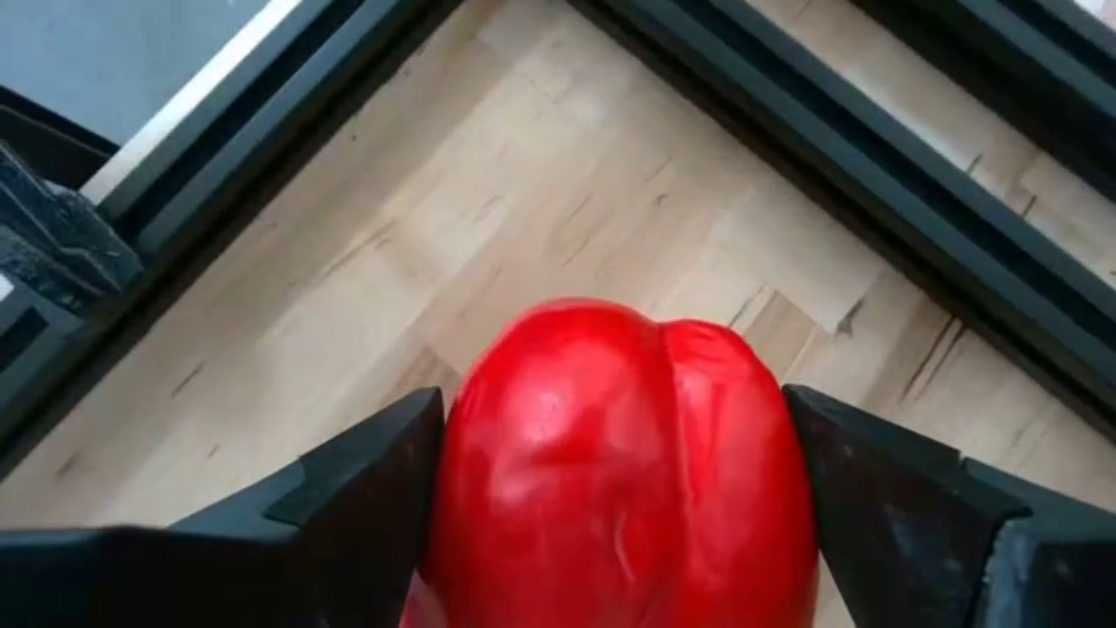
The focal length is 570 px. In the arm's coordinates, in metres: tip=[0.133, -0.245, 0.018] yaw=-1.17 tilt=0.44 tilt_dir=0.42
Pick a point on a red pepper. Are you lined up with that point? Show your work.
Red pepper: at (625, 515)
Spot straight below the gripper: (624, 412)
Error right in the picture ≈ -0.002 m
Error up in the picture ≈ -0.012 m
Picture right, in the arm's axes = (cos(yaw), sin(yaw)) = (cos(-1.17), sin(-1.17)) = (0.390, -0.921)
Picture up, in the arm's axes = (-sin(yaw), cos(yaw)) = (0.921, 0.390)
Move = error right × picture right + error up × picture up = -0.002 × (0.390, -0.921) + (-0.012) × (0.921, 0.390) = (-0.012, -0.003) m
Target = tip + move = (0.133, -0.245) + (-0.012, -0.003) = (0.121, -0.248) m
Distance to move = √((-0.012)² + (-0.003)²) = 0.012 m
Lined up (within 0.02 m)? 0.012 < 0.02, so yes
